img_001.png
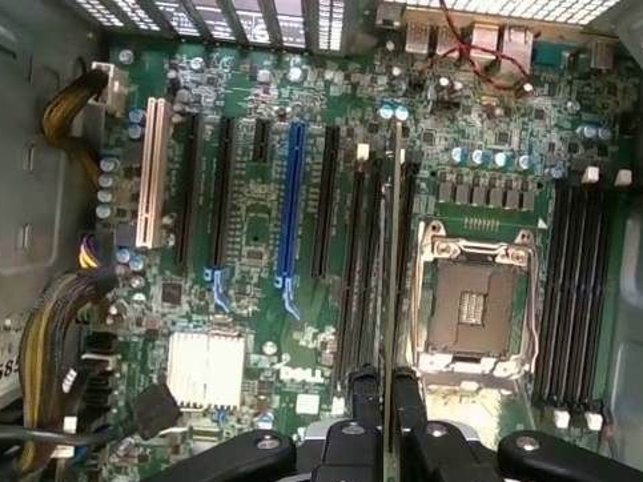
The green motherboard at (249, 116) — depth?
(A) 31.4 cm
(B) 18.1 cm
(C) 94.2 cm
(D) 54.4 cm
A

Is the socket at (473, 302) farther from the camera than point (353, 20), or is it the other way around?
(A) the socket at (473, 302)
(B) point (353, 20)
A

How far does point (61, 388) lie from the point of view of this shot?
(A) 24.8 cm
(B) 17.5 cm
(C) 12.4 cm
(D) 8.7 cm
A

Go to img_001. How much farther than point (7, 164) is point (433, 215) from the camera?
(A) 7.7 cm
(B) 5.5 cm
A

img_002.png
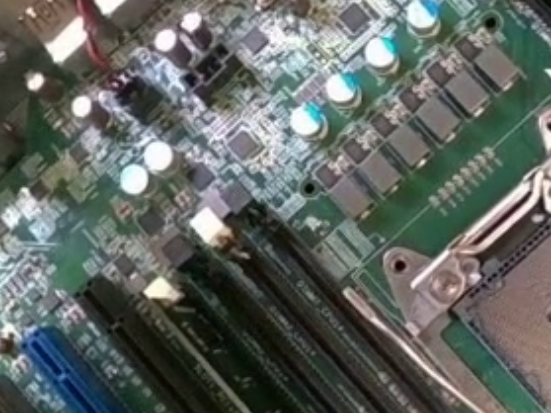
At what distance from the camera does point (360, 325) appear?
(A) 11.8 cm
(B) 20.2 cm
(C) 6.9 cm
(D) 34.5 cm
B

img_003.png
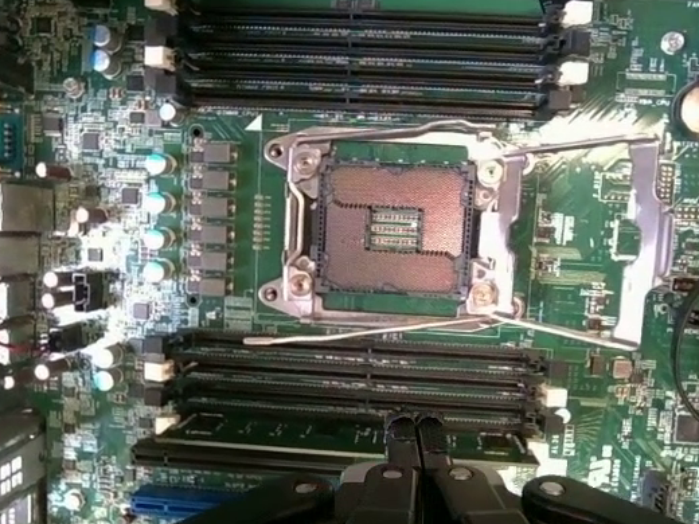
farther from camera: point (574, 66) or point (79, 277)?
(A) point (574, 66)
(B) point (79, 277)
B

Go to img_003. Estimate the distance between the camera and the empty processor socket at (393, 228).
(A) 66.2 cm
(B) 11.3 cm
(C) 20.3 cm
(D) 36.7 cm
C

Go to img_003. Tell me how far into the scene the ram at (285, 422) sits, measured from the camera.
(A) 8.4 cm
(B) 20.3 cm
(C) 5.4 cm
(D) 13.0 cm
B

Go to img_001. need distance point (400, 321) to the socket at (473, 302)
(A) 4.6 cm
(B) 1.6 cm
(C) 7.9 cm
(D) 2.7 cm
A

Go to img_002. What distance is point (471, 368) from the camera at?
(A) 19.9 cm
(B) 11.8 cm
A

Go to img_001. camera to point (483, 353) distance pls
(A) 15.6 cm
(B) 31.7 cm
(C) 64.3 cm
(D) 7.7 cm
B

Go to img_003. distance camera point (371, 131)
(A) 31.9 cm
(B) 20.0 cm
B

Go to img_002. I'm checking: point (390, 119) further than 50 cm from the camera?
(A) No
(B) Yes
A

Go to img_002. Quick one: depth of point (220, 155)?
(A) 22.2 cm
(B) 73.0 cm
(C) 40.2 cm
A

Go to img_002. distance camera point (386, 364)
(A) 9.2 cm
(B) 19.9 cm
B

